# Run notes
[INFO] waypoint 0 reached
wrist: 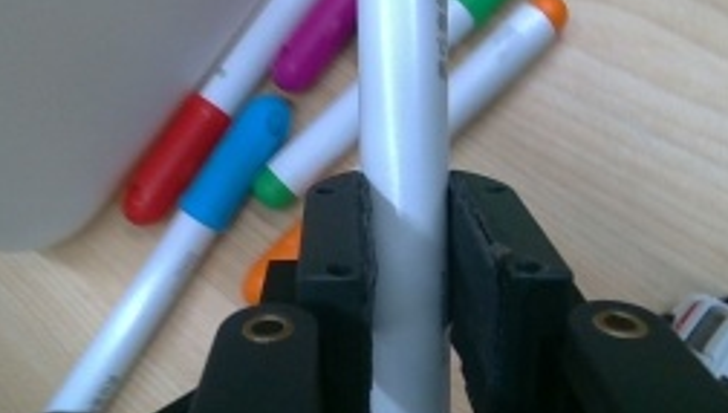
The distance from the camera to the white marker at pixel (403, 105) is 9.6 cm.
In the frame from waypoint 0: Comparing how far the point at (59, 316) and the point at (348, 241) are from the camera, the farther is the point at (59, 316).
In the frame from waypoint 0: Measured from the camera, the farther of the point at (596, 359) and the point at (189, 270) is the point at (189, 270).
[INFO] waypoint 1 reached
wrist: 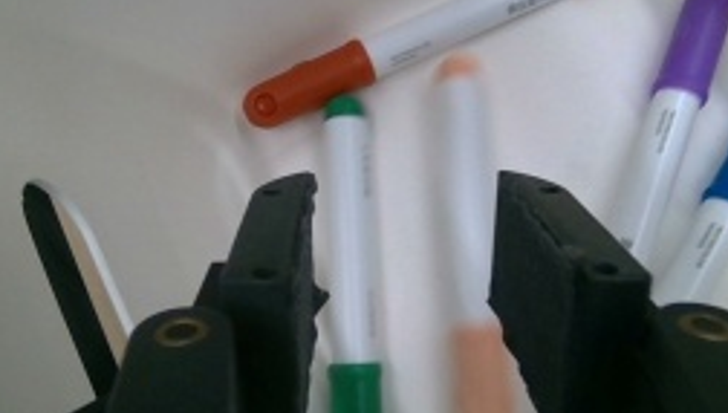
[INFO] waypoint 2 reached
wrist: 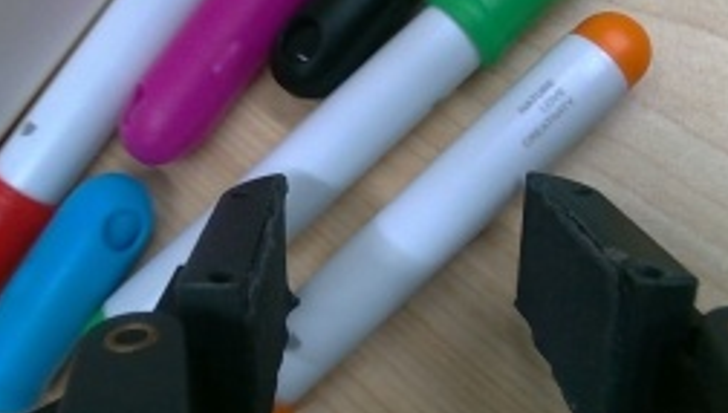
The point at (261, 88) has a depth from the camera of 12.5 cm.
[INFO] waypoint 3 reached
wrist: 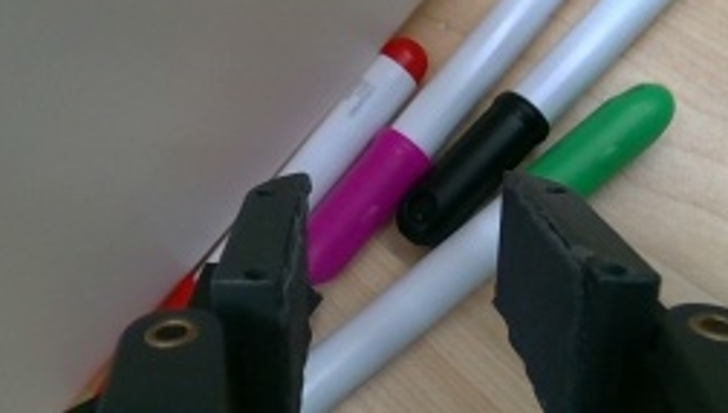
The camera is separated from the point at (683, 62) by 17.4 cm.
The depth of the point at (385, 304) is 15.9 cm.
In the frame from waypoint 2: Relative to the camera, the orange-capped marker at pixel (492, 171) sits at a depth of 10.6 cm.
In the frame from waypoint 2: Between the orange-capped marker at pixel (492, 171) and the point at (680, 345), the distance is 4.4 cm.
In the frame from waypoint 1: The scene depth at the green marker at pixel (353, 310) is 20.4 cm.
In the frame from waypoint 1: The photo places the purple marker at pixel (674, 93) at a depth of 20.4 cm.
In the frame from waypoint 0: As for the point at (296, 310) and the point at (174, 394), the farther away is the point at (174, 394).
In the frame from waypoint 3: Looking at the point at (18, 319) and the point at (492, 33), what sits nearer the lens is the point at (18, 319).
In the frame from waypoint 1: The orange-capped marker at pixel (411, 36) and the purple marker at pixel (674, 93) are 8.8 cm apart.
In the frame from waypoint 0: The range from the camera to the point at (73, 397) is 19.2 cm.
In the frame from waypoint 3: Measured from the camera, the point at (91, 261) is 12.9 cm away.
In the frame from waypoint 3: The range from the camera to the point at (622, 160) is 15.9 cm.
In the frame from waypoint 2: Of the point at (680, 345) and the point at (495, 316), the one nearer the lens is the point at (680, 345).
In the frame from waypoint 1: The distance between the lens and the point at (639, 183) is 20.3 cm.
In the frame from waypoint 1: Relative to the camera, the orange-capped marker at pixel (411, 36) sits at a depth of 21.7 cm.
